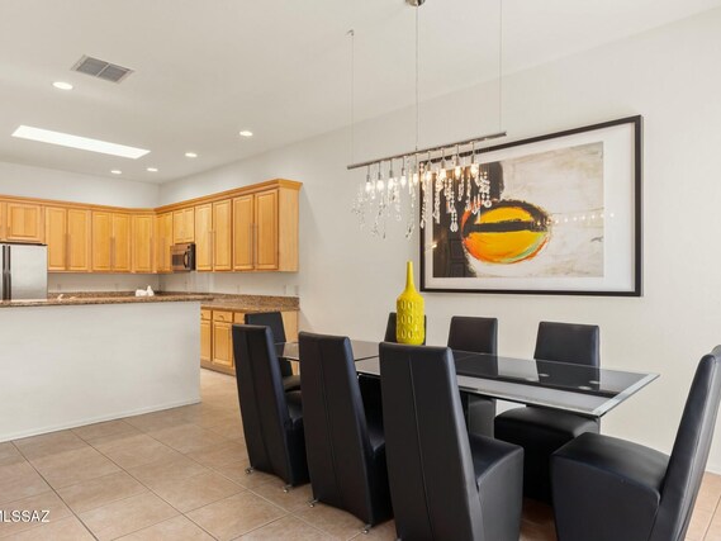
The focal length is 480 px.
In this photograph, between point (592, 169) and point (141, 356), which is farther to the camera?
point (141, 356)

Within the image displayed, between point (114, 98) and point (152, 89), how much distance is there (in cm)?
47

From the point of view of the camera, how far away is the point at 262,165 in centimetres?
640

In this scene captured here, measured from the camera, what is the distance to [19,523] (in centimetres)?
242

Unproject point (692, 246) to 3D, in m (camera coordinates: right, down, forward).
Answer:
(2.19, -0.16, 3.25)

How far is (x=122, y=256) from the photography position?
25.4 ft

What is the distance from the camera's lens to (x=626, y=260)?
346 cm

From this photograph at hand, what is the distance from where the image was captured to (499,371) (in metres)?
2.59

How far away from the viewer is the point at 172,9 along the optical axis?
117 inches

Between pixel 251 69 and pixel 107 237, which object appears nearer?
pixel 251 69

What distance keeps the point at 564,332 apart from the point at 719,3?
2283 mm

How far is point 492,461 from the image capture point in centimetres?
210

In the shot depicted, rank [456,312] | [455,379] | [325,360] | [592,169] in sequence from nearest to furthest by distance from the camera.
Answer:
[455,379], [325,360], [592,169], [456,312]

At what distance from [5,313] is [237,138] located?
3.08 m

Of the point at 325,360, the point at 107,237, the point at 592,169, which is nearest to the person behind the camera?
the point at 325,360

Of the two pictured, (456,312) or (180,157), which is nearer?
(456,312)

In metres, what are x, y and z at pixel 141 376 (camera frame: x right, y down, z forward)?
(-2.07, 1.00, 4.48)

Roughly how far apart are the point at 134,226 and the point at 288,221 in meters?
3.54

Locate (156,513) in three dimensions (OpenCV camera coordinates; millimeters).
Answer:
(-1092, 1301, 2541)

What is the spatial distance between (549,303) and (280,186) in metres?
3.32

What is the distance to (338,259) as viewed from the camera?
5436 millimetres

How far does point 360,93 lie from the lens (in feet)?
14.5

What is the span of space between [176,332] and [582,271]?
3.72 metres
